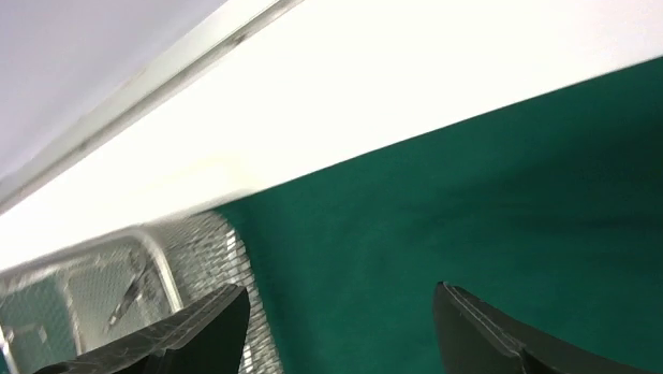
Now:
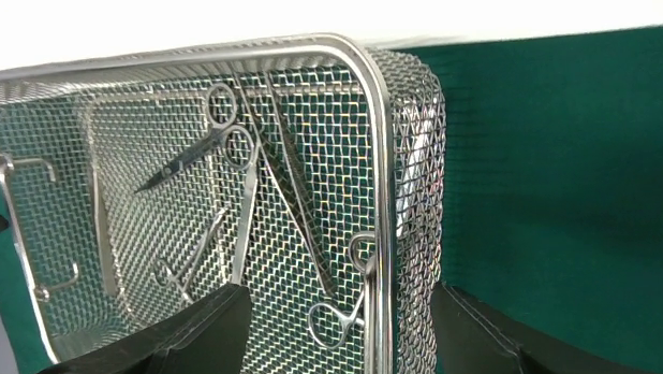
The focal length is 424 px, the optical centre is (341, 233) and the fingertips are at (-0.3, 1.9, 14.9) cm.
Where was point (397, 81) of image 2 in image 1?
[183, 235]
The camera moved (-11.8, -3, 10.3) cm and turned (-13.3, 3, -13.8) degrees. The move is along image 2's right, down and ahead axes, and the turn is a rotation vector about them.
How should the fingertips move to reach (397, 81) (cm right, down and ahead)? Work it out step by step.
Match in image 1: (183, 235)
Lens distortion: small
Without the rotation = (183, 235) rotated by (13.3, -3, 13.8) degrees = (167, 91)
Shift in x = 167 - 397 = -230 px
Pixels from centre = 167 - 341 = -174 px
Depth = (focal length * move right - pixels from centre * move ahead) / shift = (424 * (-11.8) - (-174) * 10.3) / (-230) = (-5003.2 - (-1792.2)) / (-230) = -3211 / (-230) = 14.0 cm
Right of the camera = (x - centre x) * depth / focal length = (397 - 341) * 14.0 / 424 = 1.8 cm
Down from the camera = (y - centre y) * depth / focal length = (81 - 233) * 14.0 / 424 = -5.0 cm
Offset = (right, down, depth) - fingertips = (1.8, -5.0, 14.0) - (-0.3, 1.9, 14.9) = (2.1, -6.9, -0.9) cm
Is that point where the fingertips would close? no
